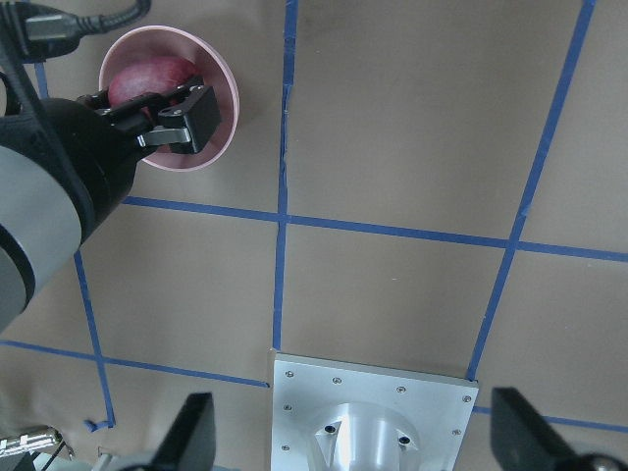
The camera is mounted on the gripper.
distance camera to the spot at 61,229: 22 cm
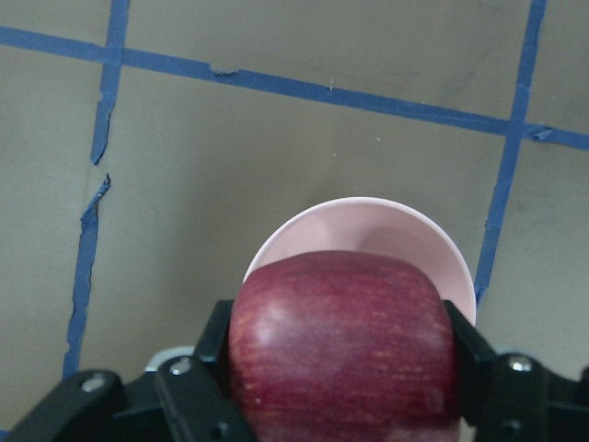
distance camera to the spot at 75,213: 25 cm
